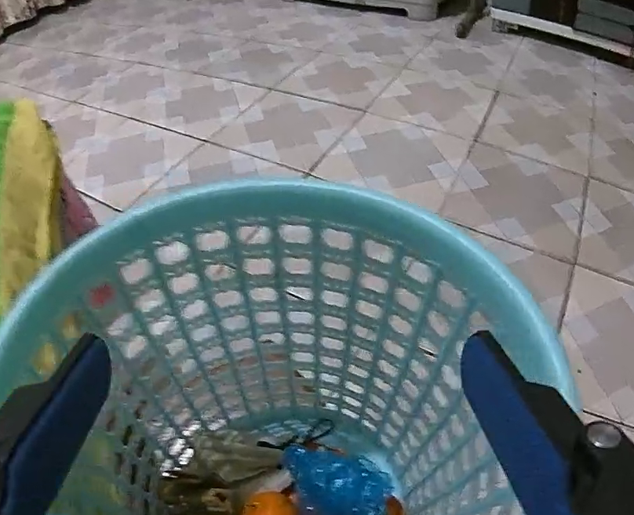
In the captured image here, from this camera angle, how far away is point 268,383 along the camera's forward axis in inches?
14.47

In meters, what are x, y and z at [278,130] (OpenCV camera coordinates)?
(-0.096, -0.325, 1.208)

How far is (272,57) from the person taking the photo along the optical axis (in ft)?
4.993

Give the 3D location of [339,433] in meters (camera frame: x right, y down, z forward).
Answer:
(0.021, 0.153, 0.398)

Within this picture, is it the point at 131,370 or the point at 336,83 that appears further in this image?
the point at 336,83

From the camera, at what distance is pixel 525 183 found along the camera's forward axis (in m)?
1.028

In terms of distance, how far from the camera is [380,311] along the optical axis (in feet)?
0.954

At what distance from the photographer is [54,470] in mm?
74

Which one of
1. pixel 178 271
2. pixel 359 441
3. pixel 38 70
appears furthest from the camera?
pixel 38 70

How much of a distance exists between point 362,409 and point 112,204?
34.18 inches

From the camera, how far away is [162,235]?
9.85 inches

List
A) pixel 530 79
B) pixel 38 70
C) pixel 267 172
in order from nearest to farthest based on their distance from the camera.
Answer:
pixel 267 172 → pixel 530 79 → pixel 38 70

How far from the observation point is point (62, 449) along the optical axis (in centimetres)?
7.9

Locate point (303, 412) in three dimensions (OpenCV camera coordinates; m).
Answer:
(-0.010, 0.134, 0.400)

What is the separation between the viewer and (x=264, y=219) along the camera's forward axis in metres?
0.262

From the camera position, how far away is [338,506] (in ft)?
0.991

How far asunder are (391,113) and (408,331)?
1.060 meters

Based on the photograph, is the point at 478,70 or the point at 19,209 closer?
the point at 19,209

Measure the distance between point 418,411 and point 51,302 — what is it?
0.230 meters

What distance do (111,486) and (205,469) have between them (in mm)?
98

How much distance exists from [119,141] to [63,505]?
1187 millimetres

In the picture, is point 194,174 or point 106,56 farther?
point 106,56

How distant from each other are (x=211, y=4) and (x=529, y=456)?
233.3 centimetres
